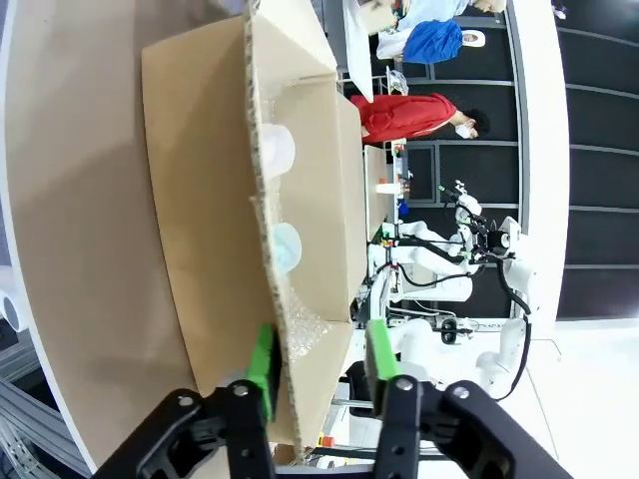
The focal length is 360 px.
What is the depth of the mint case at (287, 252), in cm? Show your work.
True size ≈ 6.1 cm
Edge pixels: (283, 222), (290, 270)
Size in pixels = √((290 − 283)² + (270 − 222)²) = 49 px
Distance = focal length × true size ÷ size in pixels = 360 × 6.1 ÷ 49 = 44.8 cm
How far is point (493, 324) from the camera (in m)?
5.039
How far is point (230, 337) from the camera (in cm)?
27.2
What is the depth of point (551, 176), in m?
4.098
